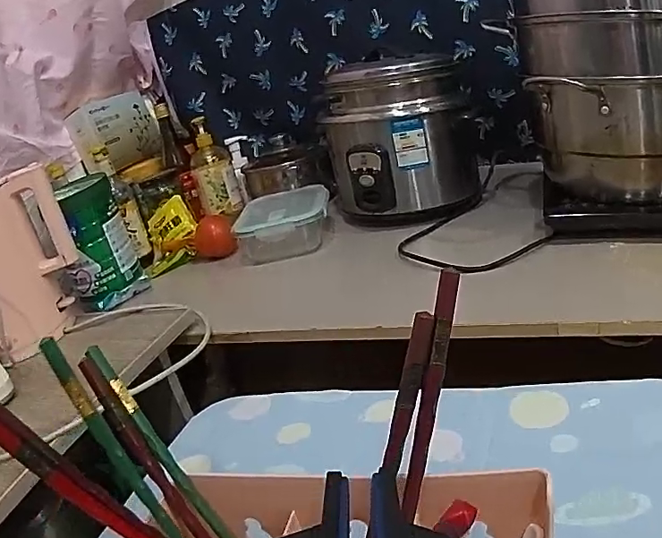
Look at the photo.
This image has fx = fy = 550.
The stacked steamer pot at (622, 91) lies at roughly 59 cm from the camera.
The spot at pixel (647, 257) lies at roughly 61 cm from the camera.
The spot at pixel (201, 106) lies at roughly 125 cm from the camera.
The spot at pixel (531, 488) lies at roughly 21 cm from the camera.
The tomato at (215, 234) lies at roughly 93 cm from the camera.
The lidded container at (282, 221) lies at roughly 83 cm from the camera.
